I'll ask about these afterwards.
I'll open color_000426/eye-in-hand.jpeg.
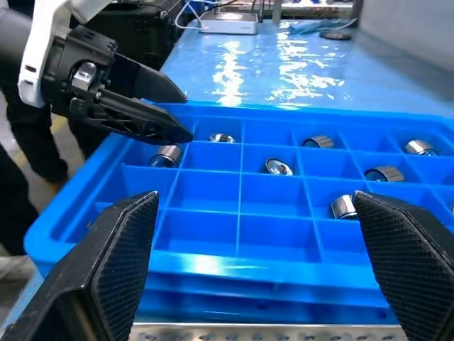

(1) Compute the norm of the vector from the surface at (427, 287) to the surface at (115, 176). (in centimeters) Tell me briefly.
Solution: 20 centimeters or so.
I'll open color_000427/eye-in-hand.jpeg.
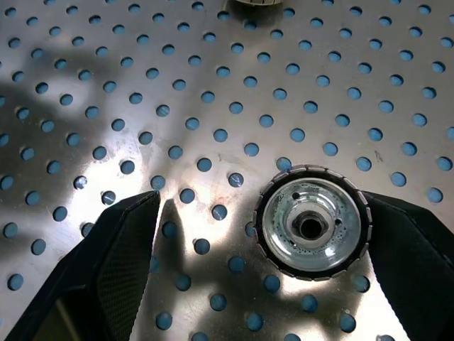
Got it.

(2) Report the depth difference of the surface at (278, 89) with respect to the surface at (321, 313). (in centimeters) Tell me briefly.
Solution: About 3 centimeters further away.
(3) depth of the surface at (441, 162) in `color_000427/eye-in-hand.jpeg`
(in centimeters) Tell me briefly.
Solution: Maybe 12 centimeters.
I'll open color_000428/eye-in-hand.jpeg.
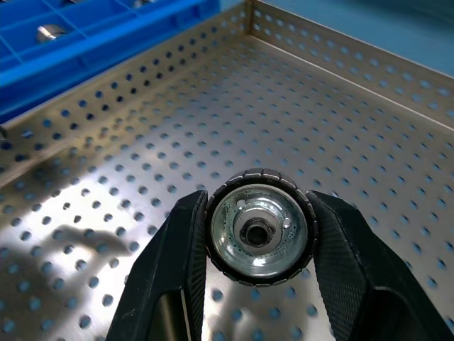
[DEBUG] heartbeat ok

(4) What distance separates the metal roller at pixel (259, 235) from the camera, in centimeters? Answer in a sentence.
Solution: It's 9 centimeters away.
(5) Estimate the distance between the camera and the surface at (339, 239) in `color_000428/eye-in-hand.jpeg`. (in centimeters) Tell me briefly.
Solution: 7 centimeters from the camera.
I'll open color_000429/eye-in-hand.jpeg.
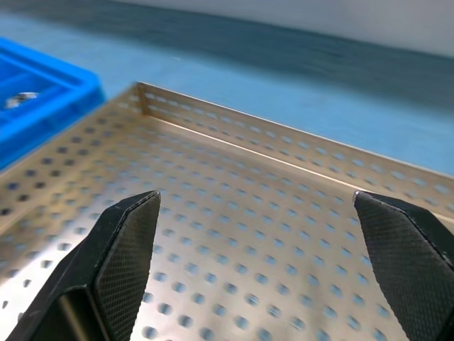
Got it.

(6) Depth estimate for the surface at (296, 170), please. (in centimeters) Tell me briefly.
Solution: Depth: 25 centimeters.
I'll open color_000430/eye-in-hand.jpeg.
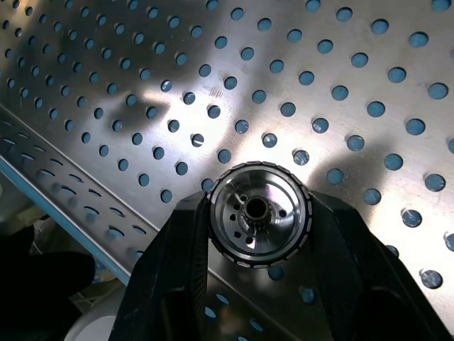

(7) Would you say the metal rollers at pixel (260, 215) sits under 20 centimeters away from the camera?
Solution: yes
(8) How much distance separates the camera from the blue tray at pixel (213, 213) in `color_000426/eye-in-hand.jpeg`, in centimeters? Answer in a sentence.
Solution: The camera is 19 centimeters from the blue tray at pixel (213, 213) in `color_000426/eye-in-hand.jpeg`.
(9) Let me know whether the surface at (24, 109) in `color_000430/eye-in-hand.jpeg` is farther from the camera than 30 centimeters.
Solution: no
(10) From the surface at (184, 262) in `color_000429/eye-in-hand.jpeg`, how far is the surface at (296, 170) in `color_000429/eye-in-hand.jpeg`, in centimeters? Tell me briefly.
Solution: Close to 13 centimeters.
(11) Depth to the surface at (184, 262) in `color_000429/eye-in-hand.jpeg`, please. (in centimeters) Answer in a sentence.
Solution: The depth is 19 centimeters.
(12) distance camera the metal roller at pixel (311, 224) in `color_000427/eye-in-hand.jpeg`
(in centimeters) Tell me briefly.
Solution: About 9 centimeters.
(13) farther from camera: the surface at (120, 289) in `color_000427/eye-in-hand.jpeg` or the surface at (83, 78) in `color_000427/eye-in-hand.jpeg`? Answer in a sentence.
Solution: The farther one is the surface at (83, 78) in `color_000427/eye-in-hand.jpeg`.
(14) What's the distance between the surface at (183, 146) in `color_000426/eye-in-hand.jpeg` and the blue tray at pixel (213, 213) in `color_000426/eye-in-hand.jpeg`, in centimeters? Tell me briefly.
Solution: About 9 centimeters.
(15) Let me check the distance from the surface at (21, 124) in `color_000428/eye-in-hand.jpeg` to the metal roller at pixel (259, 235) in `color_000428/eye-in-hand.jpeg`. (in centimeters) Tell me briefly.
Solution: Best guess: 20 centimeters.
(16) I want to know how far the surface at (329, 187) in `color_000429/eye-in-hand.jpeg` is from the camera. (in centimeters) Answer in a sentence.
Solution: The surface at (329, 187) in `color_000429/eye-in-hand.jpeg` sits about 24 centimeters away.
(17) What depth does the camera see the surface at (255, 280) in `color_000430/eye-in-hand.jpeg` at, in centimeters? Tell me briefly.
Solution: Somewhere near 12 centimeters.
